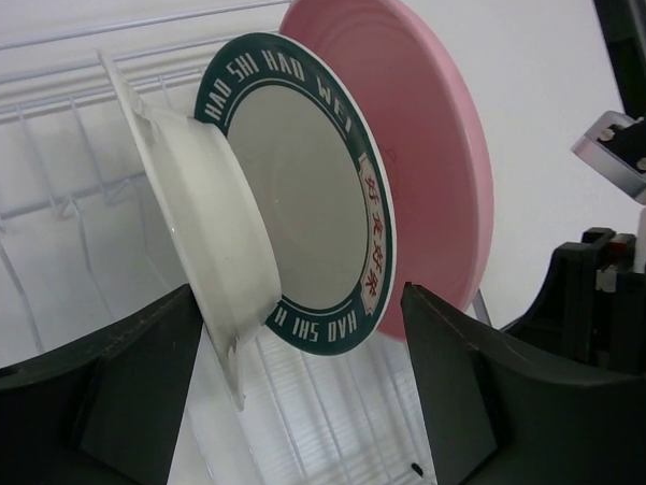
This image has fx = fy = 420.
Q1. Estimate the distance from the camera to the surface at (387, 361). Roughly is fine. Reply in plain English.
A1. From where the picture was taken, the surface at (387, 361) is about 359 millimetres away.

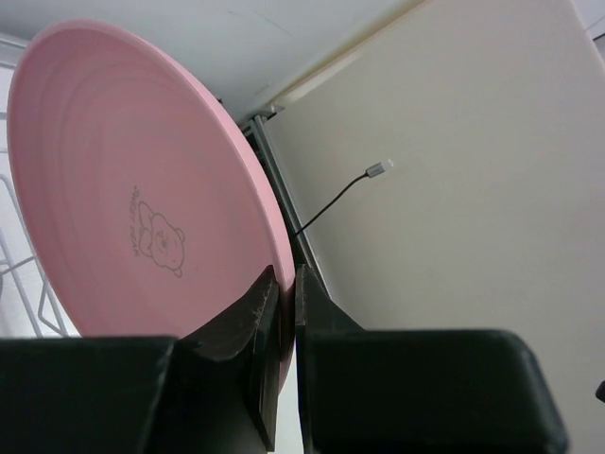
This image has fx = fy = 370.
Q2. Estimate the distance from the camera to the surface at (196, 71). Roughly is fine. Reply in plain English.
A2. From where the picture was taken, the surface at (196, 71) is about 633 millimetres away.

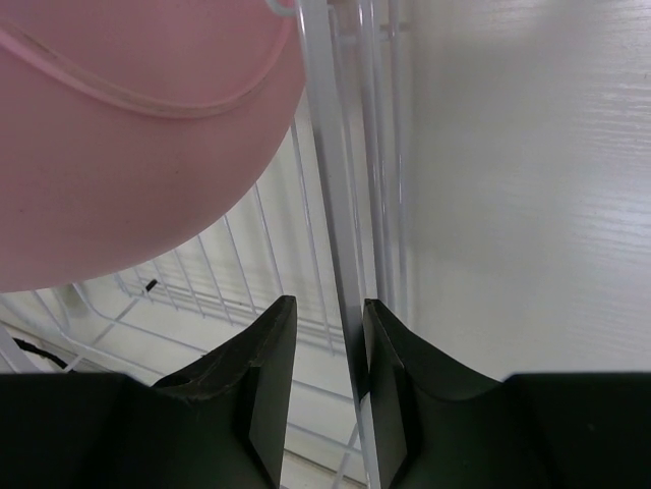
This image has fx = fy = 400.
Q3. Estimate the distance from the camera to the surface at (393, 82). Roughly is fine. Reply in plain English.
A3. From where the picture was taken, the surface at (393, 82) is about 180 millimetres away.

